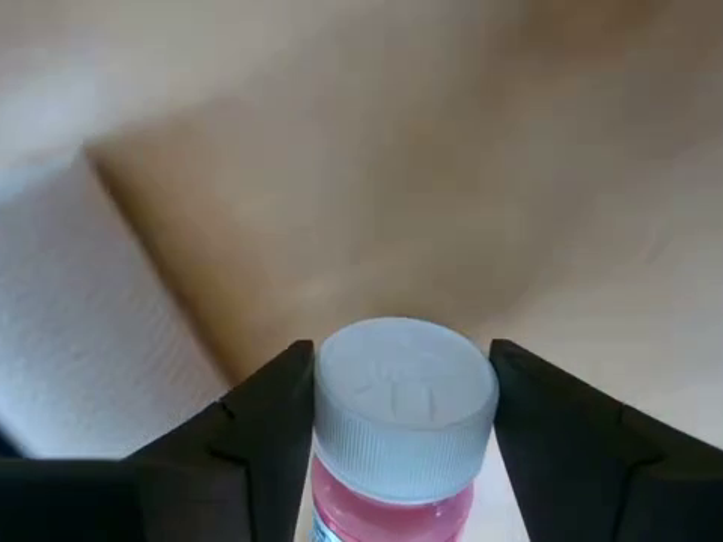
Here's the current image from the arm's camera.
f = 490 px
<question>which is deeper pixel (183, 289) or the pink bottle at (398, 505)
Answer in a sentence.</question>
<answer>Between the pink bottle at (398, 505) and pixel (183, 289), the one that lies farther from the camera is pixel (183, 289).</answer>
<question>Is pixel (544, 194) more than 20 cm from where the picture was taken?</question>
<answer>Nope</answer>
<question>What's the camera depth reading for the white roll at (50, 325)? Answer in a sentence.</question>
<answer>The z-distance from the camera to the white roll at (50, 325) is 9.4 cm.</answer>
